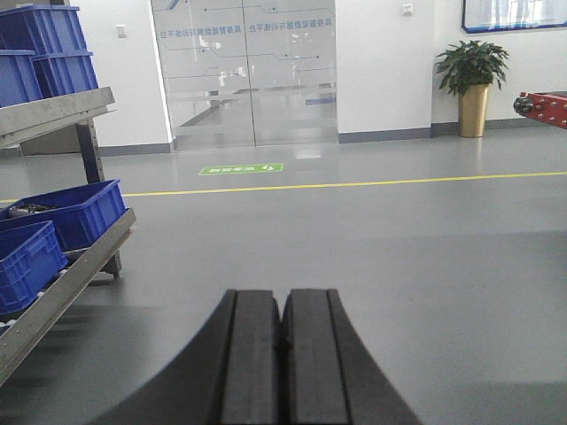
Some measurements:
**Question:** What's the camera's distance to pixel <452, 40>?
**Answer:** I'd estimate 171.0in.

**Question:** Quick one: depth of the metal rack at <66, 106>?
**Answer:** Approximately 60.1in.

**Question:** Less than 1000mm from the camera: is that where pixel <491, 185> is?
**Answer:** no

